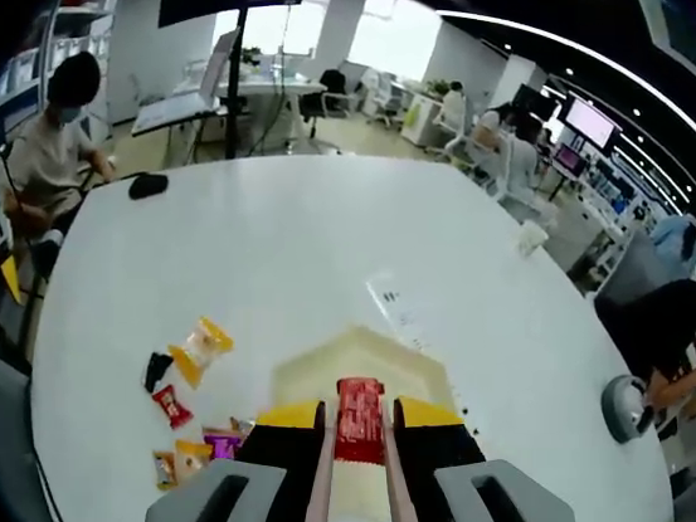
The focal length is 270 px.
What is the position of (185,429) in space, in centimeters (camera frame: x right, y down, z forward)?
(-17.3, 17.1, 19.8)

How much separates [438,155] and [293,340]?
144.16 inches

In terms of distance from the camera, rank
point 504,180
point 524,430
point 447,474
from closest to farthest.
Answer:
1. point 447,474
2. point 524,430
3. point 504,180

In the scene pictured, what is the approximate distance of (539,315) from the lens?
1.439ft

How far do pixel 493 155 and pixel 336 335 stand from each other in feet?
7.10

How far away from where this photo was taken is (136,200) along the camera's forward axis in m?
0.43

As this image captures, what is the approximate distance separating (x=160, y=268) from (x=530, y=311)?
667 millimetres

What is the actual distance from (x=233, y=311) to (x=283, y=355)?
0.09 meters

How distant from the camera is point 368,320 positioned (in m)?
0.35

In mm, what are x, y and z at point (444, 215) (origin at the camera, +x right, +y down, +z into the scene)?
(234, -112, 611)

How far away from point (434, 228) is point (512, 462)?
0.47 metres

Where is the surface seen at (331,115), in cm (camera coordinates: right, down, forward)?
(-15.2, -125.6, 204.7)

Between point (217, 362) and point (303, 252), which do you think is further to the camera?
point (303, 252)

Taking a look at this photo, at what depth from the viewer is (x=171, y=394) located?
211 millimetres

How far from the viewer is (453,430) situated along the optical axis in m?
0.07

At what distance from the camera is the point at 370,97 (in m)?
3.85

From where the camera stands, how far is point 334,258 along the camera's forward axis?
16.69 inches

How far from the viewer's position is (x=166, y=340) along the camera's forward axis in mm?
262

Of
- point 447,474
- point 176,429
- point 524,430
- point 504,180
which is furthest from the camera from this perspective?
point 504,180

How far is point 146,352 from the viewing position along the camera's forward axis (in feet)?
0.79

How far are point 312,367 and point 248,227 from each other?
272 mm

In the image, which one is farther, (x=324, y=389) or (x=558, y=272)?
(x=558, y=272)

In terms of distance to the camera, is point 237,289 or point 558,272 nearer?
point 237,289
